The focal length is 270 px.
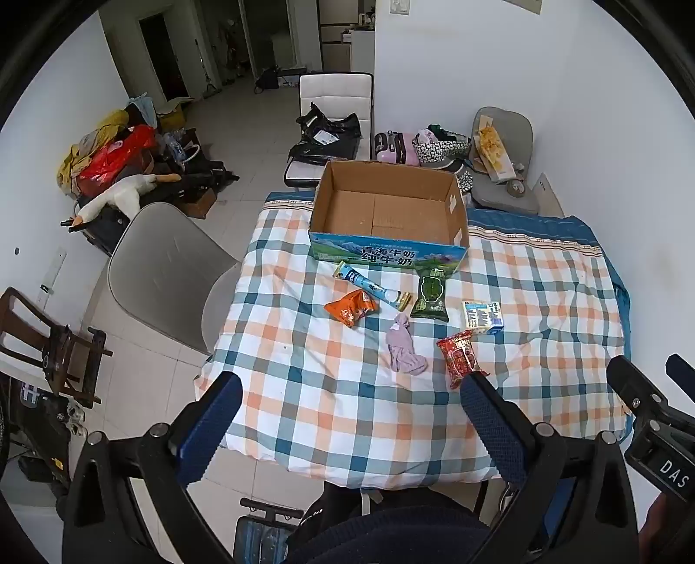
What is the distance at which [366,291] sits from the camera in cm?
55.0

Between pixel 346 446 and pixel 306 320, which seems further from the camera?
pixel 306 320

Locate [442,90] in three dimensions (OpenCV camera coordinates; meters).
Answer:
(0.467, -1.020, 0.977)

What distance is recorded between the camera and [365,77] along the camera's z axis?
99.0 cm

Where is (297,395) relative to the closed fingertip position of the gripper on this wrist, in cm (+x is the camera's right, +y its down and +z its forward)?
(-9.3, 14.5, 31.6)

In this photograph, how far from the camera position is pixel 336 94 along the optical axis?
1.08 metres

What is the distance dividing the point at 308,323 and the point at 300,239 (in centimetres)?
21.5

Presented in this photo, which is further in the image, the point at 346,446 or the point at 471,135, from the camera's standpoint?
the point at 471,135

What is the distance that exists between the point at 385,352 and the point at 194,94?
465.0 centimetres

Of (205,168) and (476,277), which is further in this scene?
(205,168)

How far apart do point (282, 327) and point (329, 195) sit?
0.35 m

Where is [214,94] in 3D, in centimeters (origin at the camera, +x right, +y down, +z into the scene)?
(-213.8, -317.0, 291.7)

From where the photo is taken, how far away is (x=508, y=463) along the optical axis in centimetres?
6.6

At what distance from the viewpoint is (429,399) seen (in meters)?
0.44

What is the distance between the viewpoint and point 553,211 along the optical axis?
37.66 inches

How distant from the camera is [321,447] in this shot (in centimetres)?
40.6

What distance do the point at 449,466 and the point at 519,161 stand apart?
1.49 m

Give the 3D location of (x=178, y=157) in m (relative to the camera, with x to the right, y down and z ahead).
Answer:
(-1.273, -1.020, 1.487)

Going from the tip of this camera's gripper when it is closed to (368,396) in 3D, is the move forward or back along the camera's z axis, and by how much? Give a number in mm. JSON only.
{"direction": "forward", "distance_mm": 313}

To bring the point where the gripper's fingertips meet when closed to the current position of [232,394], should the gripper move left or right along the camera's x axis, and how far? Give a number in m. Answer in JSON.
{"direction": "left", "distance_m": 0.051}

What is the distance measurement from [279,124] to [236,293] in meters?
2.38

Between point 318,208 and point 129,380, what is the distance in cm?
153.8

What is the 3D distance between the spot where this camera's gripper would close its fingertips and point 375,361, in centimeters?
36.0

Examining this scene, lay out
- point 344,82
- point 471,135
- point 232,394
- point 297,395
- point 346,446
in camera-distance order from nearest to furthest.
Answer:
point 232,394, point 346,446, point 297,395, point 344,82, point 471,135

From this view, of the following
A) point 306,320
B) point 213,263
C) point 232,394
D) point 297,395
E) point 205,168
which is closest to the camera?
point 232,394

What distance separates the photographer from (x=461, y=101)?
1.00 metres

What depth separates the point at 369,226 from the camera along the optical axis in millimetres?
628
